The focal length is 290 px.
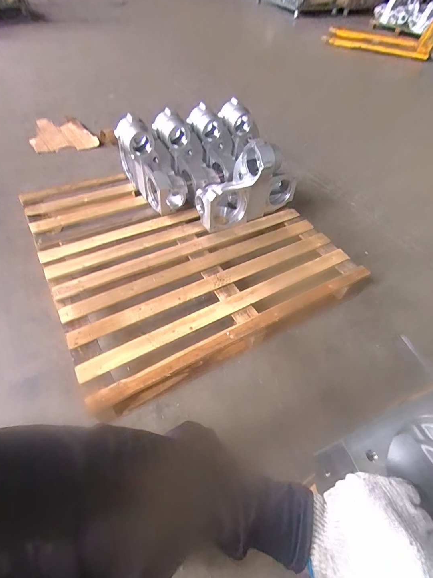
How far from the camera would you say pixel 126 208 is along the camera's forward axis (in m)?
1.323

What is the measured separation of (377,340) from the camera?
112.4 cm

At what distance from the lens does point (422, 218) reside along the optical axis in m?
1.572

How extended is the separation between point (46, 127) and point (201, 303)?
1.662m

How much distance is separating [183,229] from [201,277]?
10.96 inches

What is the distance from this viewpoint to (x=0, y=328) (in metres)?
1.067

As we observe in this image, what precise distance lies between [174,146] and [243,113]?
334 millimetres

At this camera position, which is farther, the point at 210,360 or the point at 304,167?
the point at 304,167

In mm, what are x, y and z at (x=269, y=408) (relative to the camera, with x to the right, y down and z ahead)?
(188, 426, 1029)

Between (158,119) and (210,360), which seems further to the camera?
(158,119)

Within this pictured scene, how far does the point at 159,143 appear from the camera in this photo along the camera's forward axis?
3.881 ft

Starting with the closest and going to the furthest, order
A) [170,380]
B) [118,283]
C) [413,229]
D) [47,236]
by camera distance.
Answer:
[170,380], [118,283], [47,236], [413,229]

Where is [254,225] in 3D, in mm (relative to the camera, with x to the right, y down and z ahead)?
(167, -281, 1288)

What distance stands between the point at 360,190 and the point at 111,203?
1.392 meters

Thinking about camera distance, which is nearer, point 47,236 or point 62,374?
point 62,374

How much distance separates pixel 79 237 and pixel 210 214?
1.795 feet

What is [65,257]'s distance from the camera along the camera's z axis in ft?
3.681

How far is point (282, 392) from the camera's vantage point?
3.440 ft

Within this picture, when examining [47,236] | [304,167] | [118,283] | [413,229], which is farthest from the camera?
[304,167]

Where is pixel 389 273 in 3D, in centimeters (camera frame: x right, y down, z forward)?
(80.1, -6.9, 134.3)

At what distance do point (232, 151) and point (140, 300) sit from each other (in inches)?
32.54

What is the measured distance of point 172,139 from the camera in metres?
1.266

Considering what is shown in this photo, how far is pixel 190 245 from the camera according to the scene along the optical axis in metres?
1.199
